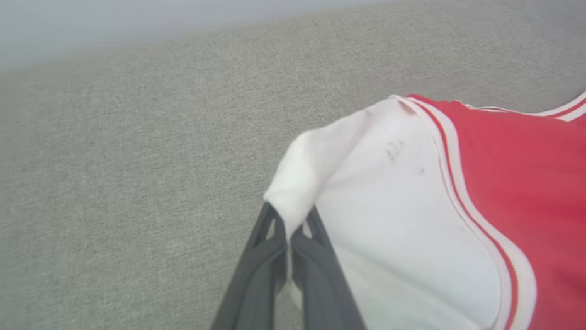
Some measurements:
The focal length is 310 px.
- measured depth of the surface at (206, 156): 23.1 cm.
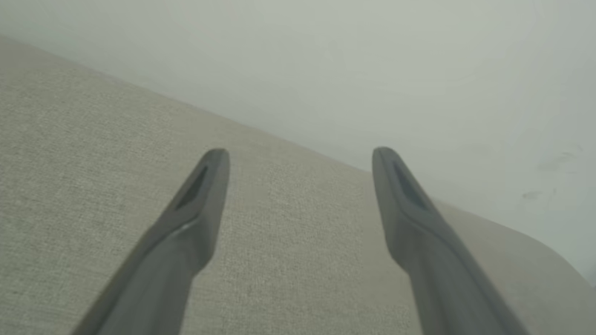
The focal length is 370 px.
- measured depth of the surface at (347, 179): 47.3 cm.
